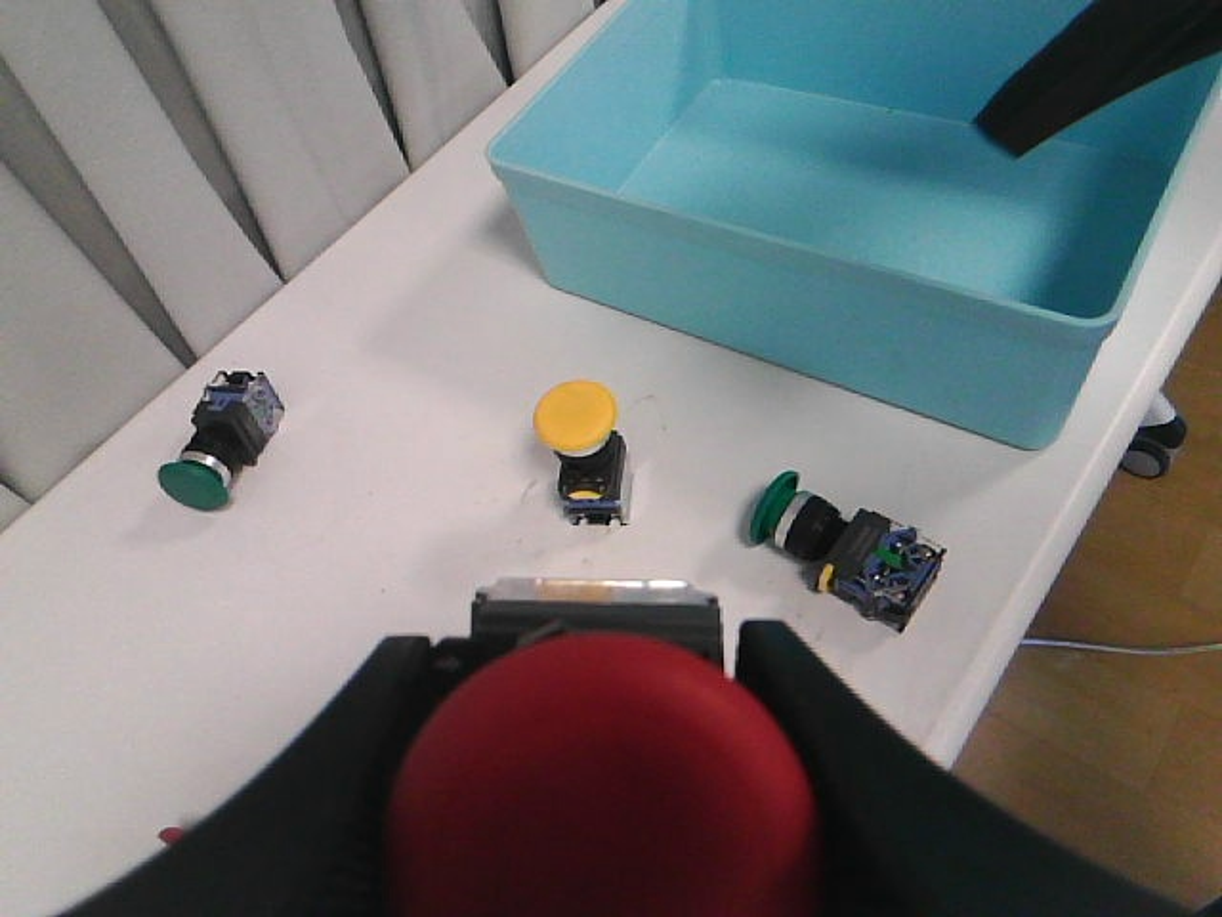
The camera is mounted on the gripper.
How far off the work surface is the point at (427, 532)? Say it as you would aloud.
Zero inches
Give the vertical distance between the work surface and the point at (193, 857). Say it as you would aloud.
Thirteen inches
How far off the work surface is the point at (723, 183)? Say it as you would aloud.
Zero inches
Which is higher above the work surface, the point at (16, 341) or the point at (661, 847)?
The point at (661, 847)
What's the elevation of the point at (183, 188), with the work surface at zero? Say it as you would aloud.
Four inches
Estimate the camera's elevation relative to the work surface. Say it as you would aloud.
Fifteen inches
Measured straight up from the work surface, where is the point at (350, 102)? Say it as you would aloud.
Three inches
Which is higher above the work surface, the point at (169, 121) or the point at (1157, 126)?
The point at (169, 121)
